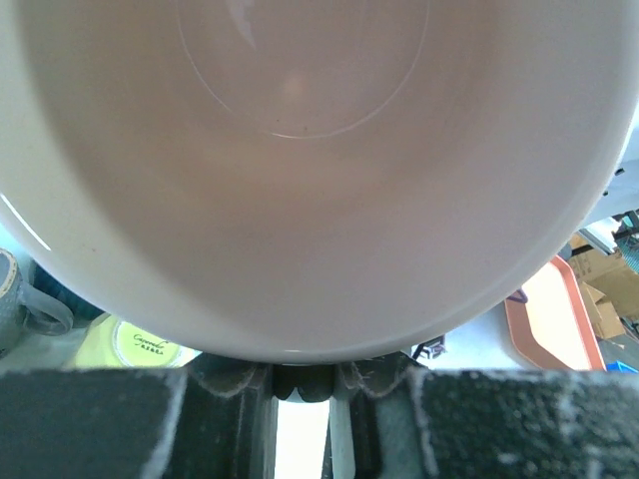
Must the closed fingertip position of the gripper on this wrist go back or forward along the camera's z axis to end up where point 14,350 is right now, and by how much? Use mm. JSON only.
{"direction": "forward", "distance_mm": 174}

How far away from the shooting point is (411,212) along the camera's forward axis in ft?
0.396

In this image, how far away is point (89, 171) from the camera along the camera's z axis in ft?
0.336

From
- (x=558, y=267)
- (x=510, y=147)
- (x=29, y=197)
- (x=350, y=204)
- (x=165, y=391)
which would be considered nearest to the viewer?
(x=165, y=391)

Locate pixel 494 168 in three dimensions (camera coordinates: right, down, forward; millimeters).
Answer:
(45, -18, 111)

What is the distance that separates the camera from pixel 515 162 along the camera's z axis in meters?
0.107

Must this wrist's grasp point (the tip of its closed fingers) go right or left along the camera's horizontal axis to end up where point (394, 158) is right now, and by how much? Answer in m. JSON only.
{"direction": "right", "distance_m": 0.028}

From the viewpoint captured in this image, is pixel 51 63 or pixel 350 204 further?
pixel 350 204

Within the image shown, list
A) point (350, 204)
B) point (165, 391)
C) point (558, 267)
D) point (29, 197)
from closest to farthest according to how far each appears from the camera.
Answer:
point (165, 391), point (29, 197), point (350, 204), point (558, 267)

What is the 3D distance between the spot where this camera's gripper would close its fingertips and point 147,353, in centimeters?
17.2

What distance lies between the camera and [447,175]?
0.399ft

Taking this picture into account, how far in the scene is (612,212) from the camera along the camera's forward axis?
0.416 metres

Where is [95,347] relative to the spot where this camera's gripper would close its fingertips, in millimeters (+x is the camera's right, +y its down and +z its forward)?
(-136, 49, 116)

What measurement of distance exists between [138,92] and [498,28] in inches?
3.96

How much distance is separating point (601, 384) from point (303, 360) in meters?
0.062

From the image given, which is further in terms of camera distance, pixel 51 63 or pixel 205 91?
pixel 205 91

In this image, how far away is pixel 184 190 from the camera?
0.122 meters

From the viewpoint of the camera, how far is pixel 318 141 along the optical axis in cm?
14.8

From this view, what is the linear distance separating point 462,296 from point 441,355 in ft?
1.835

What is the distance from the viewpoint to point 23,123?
0.090 m

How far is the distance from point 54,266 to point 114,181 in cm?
3.0

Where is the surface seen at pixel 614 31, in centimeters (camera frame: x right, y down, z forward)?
(6.2, -4.3, 9.0)

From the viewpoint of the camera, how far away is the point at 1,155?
8.4cm

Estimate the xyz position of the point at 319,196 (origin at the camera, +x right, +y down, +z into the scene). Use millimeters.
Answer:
(0, -14, 135)

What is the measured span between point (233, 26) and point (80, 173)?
75mm

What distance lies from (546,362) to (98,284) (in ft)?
2.620

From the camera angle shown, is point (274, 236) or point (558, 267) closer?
point (274, 236)
